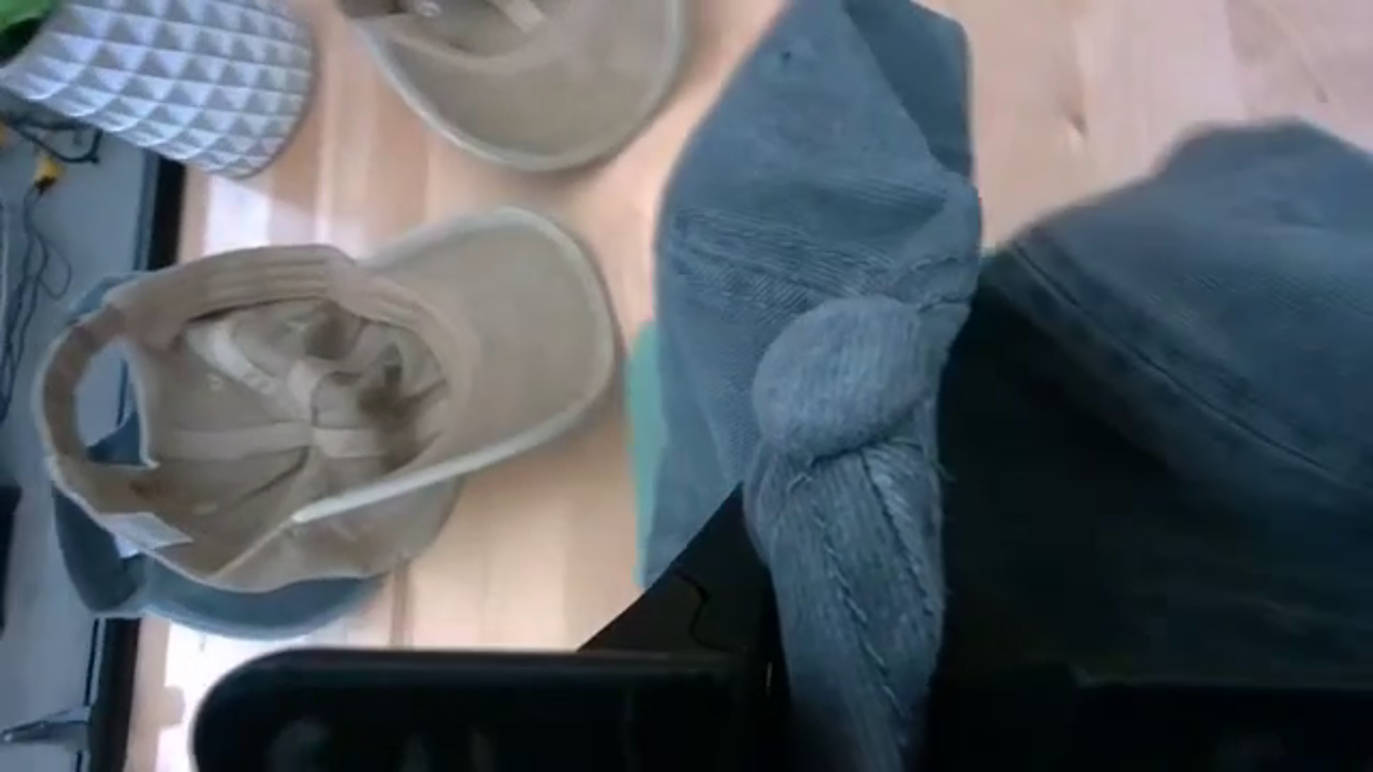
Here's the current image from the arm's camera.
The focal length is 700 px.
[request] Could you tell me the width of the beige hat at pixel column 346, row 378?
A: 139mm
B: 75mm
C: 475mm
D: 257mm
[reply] D
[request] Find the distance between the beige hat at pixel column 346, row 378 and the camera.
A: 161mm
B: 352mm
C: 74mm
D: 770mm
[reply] B
